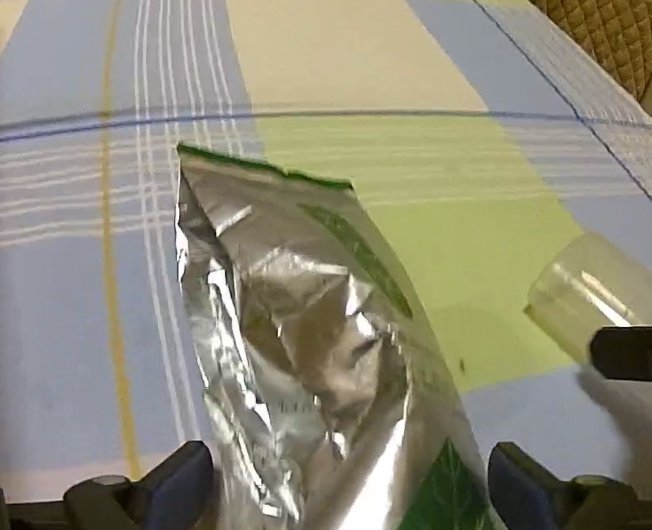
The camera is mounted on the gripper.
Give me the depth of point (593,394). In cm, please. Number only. 21.1
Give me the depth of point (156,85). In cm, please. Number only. 30.1
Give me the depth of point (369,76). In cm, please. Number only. 34.5
